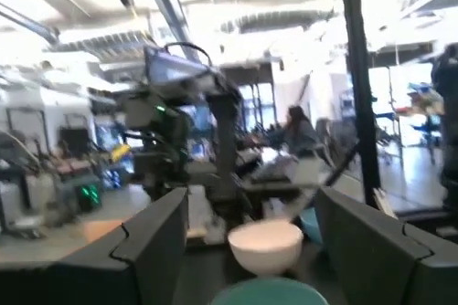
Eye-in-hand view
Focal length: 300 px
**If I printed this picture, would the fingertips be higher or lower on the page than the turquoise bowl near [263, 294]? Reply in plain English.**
The fingertips are higher in the picture.

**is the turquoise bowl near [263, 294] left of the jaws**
nope

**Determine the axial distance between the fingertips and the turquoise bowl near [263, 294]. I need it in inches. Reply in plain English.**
That'd be 9.3 in.

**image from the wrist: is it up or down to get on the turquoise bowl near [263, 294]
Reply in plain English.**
Move the hand down.

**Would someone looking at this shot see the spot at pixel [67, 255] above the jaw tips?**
Nope.

